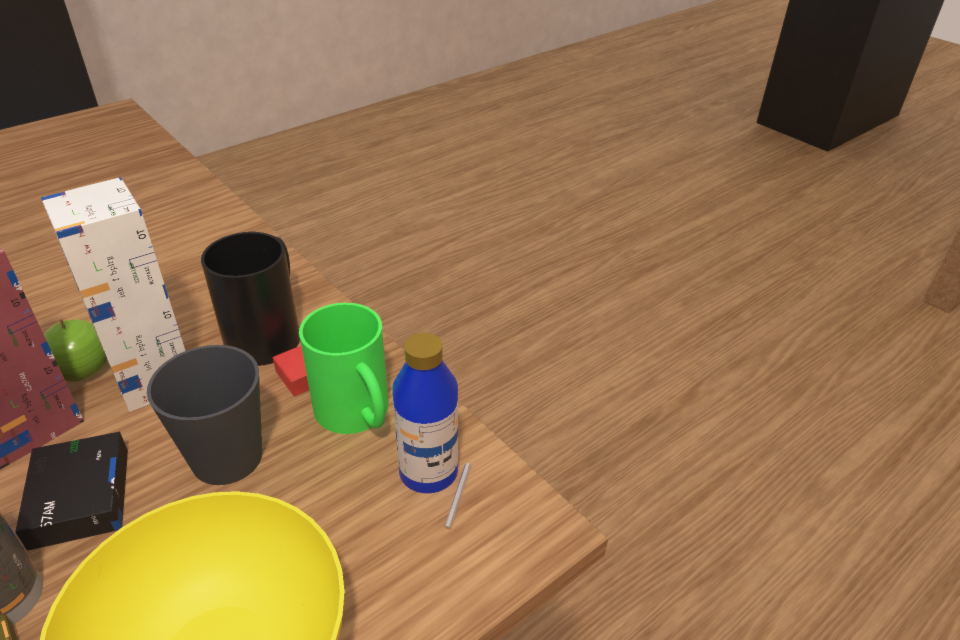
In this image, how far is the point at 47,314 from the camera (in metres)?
0.839

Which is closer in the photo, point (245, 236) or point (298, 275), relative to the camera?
point (245, 236)

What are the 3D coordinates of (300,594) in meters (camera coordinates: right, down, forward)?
(-0.136, 0.207, 0.561)

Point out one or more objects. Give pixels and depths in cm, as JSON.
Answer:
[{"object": "box", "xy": [73, 491], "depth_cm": 61.8}]

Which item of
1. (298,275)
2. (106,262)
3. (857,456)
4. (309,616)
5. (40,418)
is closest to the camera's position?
(309,616)

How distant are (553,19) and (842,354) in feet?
7.909

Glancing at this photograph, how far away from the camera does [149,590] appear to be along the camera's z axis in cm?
55.7

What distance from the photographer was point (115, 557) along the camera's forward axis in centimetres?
54.2

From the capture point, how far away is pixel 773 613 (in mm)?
1444

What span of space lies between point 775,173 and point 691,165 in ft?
1.031

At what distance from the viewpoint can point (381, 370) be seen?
69.1 centimetres

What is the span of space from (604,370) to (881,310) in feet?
2.939

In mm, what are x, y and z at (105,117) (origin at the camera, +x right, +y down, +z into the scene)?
(-624, -338, 1238)

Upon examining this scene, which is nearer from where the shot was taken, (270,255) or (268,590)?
(268,590)

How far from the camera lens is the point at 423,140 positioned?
2996 millimetres

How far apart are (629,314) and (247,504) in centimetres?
170.3

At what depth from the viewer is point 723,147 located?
2.993 m

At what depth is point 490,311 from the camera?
2.153 m
